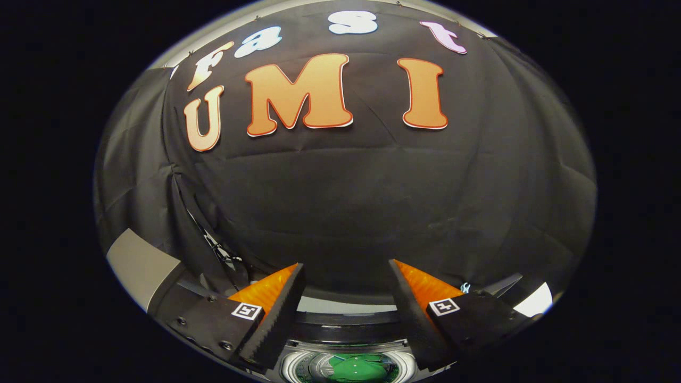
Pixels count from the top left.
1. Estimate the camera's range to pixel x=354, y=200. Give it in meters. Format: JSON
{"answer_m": 0.598}
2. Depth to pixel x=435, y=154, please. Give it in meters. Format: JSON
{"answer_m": 0.500}
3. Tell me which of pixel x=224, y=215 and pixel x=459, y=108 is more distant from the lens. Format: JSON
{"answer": "pixel x=224, y=215"}
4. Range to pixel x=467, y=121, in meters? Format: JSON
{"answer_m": 0.435}
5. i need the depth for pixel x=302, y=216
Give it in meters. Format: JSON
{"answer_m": 0.654}
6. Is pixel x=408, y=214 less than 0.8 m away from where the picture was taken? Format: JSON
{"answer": true}
